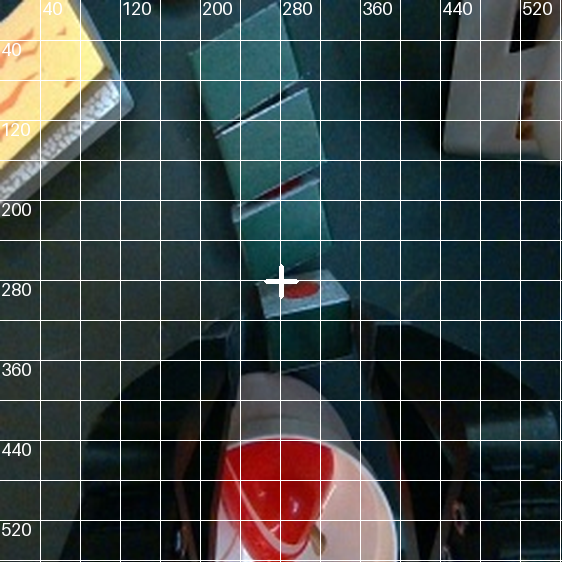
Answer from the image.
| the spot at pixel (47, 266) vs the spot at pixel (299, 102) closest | the spot at pixel (299, 102) |
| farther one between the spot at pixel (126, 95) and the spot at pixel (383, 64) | the spot at pixel (383, 64) |
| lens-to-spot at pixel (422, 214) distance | 7.0 inches |
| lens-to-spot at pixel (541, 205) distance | 7.3 inches |
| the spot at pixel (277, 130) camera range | 4.9 inches |
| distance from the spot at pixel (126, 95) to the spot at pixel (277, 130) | 2.6 inches |
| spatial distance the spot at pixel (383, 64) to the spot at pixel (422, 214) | 2.3 inches |
